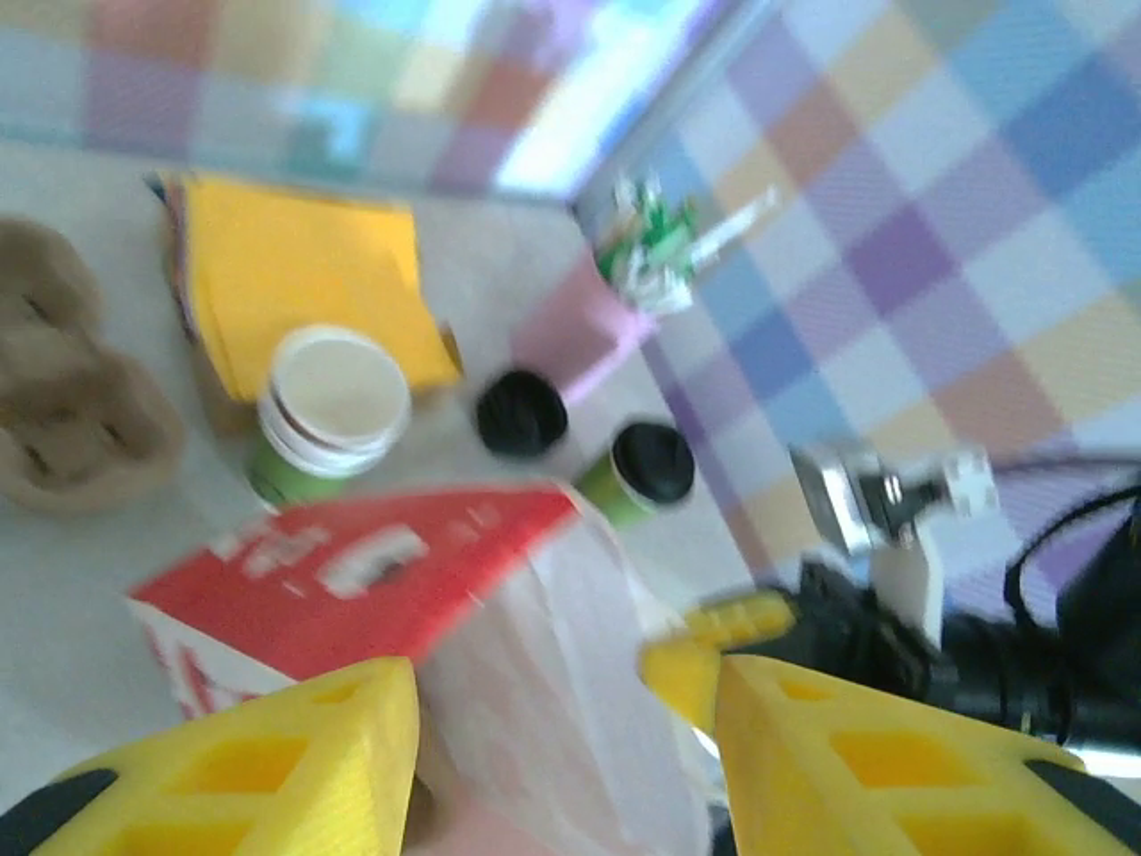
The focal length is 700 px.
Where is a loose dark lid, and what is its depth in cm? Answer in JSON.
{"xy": [521, 414], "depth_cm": 68.8}
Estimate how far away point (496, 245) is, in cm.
84.2
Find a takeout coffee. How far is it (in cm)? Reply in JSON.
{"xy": [637, 475], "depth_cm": 61.2}
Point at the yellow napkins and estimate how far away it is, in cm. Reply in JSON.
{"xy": [295, 268], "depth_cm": 59.8}
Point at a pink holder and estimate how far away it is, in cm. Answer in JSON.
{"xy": [574, 330], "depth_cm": 69.1}
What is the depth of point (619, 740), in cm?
29.4
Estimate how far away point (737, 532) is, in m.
0.892
